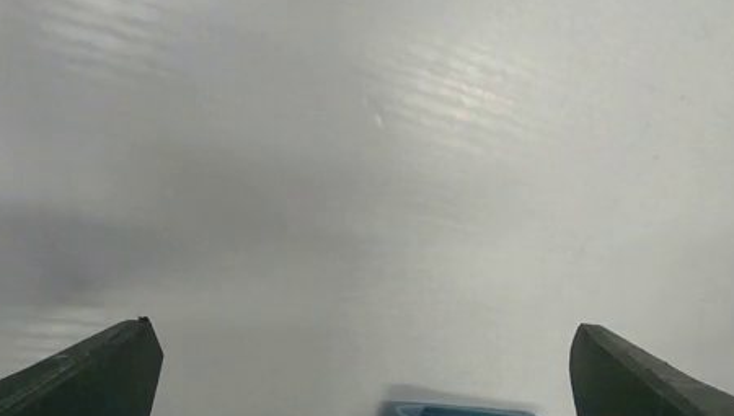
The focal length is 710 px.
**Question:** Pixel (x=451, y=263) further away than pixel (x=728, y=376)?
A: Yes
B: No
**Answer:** B

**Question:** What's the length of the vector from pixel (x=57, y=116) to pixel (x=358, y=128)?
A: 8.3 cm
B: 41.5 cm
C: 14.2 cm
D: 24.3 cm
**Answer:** A

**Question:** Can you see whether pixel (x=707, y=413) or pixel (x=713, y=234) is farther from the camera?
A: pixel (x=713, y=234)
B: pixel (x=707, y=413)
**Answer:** A

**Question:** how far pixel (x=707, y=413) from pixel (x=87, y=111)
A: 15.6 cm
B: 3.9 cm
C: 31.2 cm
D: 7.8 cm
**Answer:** A

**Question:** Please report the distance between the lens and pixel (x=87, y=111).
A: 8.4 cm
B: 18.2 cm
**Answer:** B

